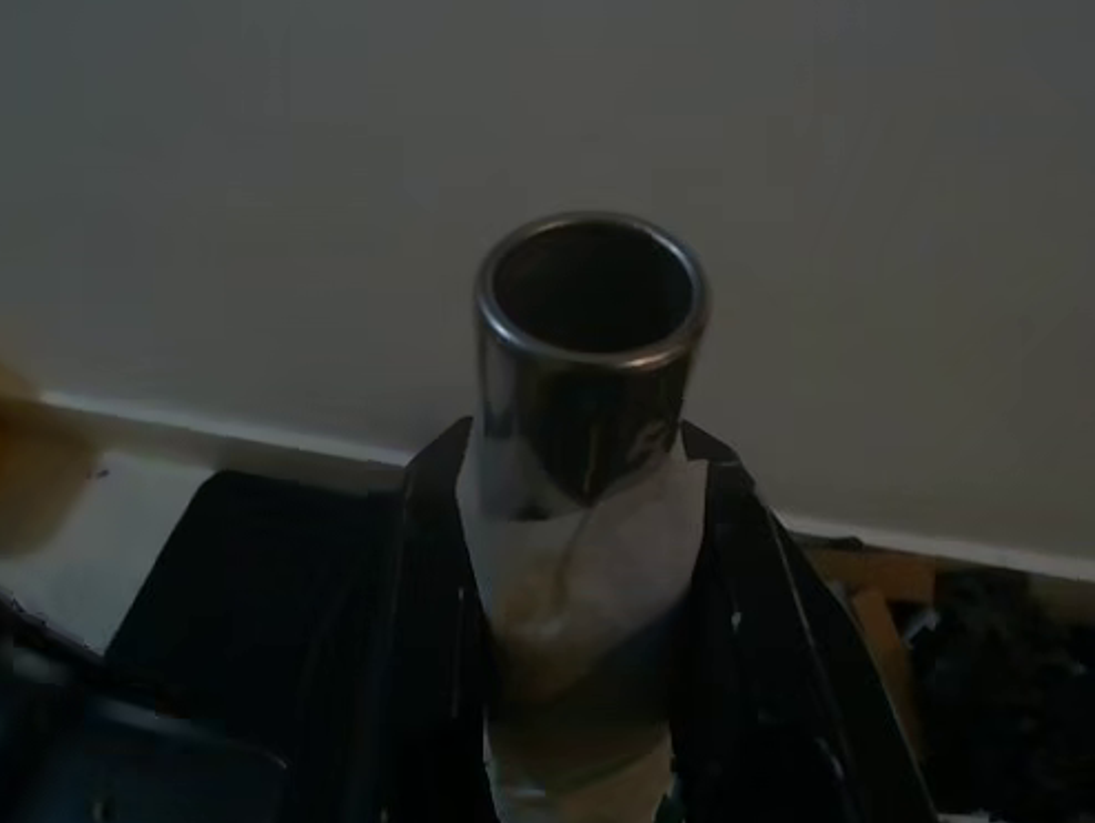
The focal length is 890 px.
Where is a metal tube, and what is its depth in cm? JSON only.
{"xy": [590, 298], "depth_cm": 7.1}
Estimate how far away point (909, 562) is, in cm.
51.4
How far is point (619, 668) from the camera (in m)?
0.072
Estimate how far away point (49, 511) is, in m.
0.824
